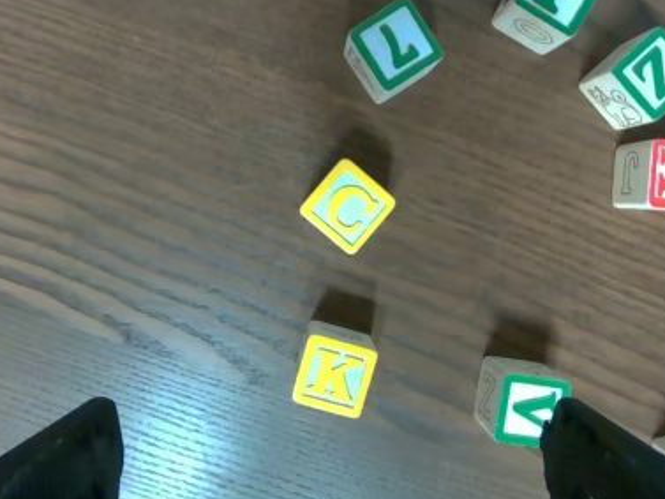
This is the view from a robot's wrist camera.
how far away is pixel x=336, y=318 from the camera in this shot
Around 272 millimetres
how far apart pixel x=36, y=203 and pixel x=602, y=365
Around 280 millimetres
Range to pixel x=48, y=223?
Around 263 millimetres
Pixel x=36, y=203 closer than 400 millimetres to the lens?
Yes
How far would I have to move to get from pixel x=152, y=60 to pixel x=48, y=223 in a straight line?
Around 89 millimetres
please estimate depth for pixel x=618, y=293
Around 278 millimetres
